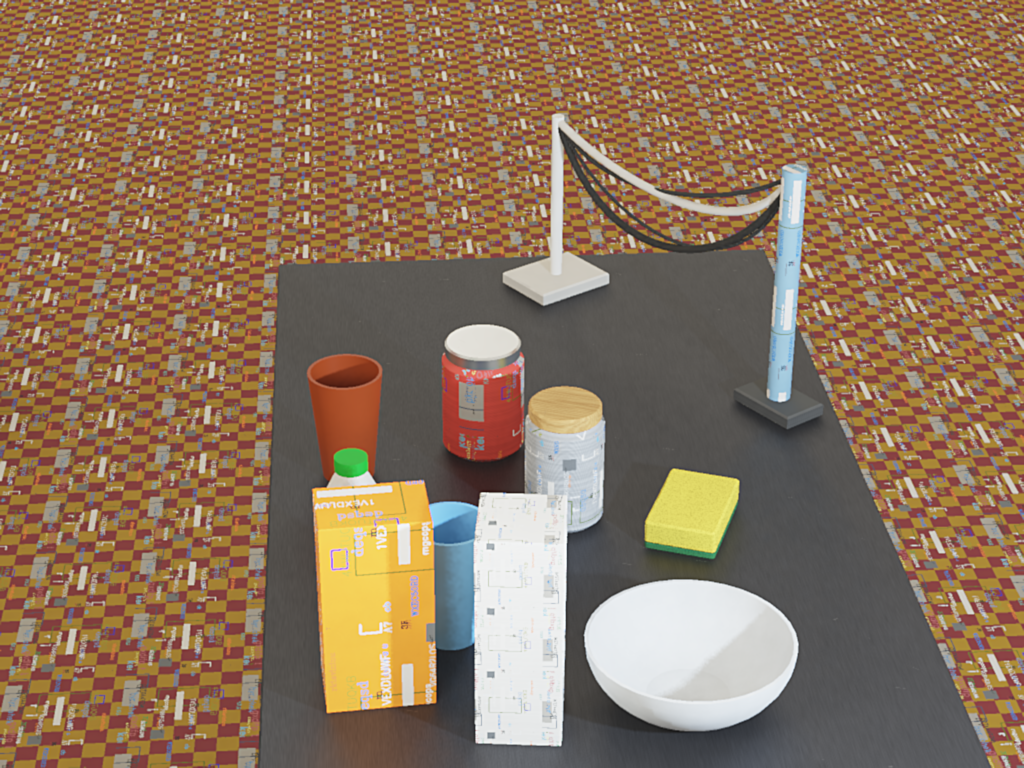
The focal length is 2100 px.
Measured from the camera, the sponge at column 691, row 514 sits behind the spot at column 832, row 759 by 0.3 metres.
The depth of the spot at column 501, row 425 is 2.1 metres.
In the real scene, the jar at column 483, row 393 and the spot at column 504, row 657 are separated by 0.4 metres, point to point.
A straight line from the box at column 375, row 595 to the cup at column 345, row 406 would be 0.4 metres long.
